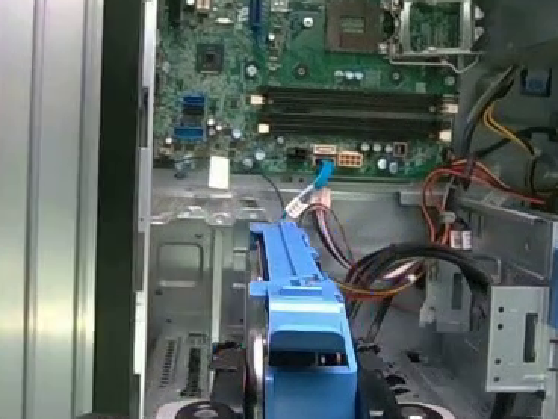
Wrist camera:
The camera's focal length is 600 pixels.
<question>Quick one: depth of the disk near (303, 392)? A rough figure will do.</question>
<answer>around 14 centimeters</answer>
<question>Please determine how far apart the spot at pixel (203, 251) and the disk near (303, 392) are. A rough figure will do.</question>
<answer>around 35 centimeters</answer>
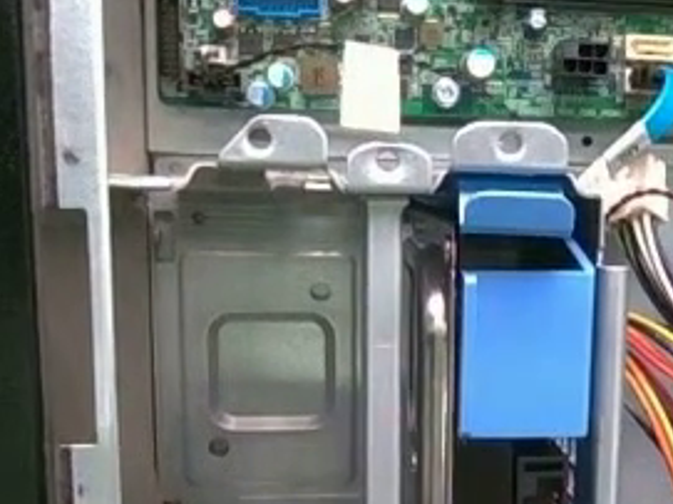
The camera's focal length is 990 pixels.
<question>Quick one: depth of the metal drive cage near (264, 361)? A rough figure will do.</question>
<answer>around 31 centimeters</answer>
<question>Please determine how far apart the metal drive cage near (264, 361) and the spot at pixel (175, 120) are. A rough figure will do.</question>
<answer>around 8 centimeters</answer>
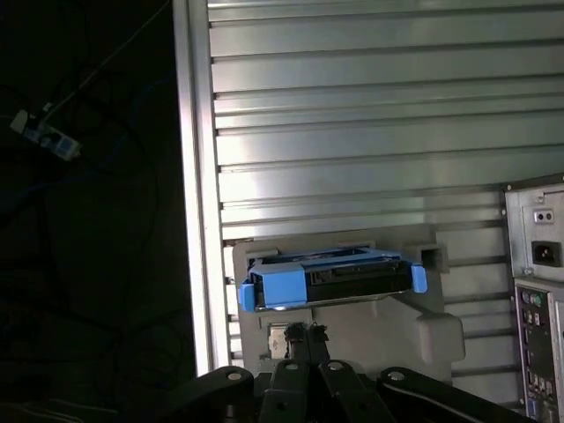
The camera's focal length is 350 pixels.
<question>Quick one: depth of the ribbed metal table near (352, 133)? A rough figure will do.</question>
<answer>around 38 centimeters</answer>
<question>Please determine how far apart the dark blue-railed disk near (339, 278) and the ribbed metal table near (352, 133) are. A rough figure will do.</question>
<answer>around 21 centimeters</answer>
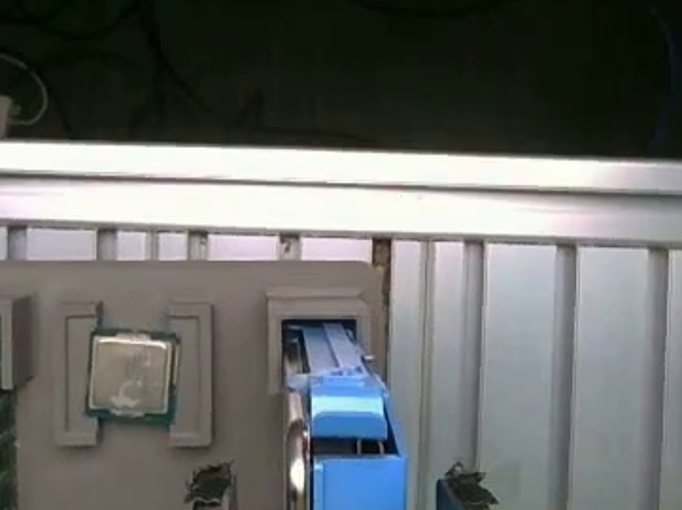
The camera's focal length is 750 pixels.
<question>Quick one: depth of the spot at pixel (363, 161)? A rough figure will do.</question>
<answer>around 32 centimeters</answer>
<question>Please determine how far apart the disk near (352, 493) and the grey parts tray near (144, 312) are. A rough figure will do.</question>
<answer>around 17 centimeters</answer>
